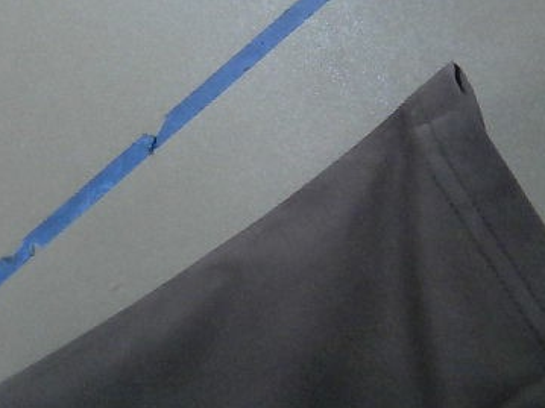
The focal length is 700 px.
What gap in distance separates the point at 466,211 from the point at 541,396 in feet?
0.211

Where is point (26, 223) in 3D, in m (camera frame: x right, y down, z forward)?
(-0.104, 0.008, 0.298)

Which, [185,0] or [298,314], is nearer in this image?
[298,314]

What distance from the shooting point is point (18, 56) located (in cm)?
33.2

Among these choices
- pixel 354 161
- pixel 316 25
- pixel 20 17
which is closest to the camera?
pixel 354 161

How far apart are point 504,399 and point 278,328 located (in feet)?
0.256

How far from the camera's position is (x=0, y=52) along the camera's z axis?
0.337 m

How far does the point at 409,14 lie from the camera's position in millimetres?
276

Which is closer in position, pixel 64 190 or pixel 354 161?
pixel 354 161

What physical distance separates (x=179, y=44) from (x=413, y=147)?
11.7 centimetres

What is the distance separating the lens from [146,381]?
0.843 ft

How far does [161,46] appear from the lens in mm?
308

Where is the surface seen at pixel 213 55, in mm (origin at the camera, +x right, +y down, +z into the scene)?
(-25, -63, 298)

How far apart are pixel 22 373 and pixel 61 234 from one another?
57mm

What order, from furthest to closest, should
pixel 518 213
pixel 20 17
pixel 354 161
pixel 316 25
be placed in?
pixel 20 17 → pixel 316 25 → pixel 354 161 → pixel 518 213

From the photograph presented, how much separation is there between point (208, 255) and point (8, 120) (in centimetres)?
12.5

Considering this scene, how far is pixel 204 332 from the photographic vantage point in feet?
0.841

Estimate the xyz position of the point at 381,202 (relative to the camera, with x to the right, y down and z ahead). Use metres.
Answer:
(0.039, -0.001, 0.250)

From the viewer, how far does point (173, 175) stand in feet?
0.930

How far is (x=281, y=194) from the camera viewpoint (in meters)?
0.266

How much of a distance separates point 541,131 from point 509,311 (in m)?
0.066

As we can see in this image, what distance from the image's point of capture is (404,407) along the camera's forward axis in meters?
0.227
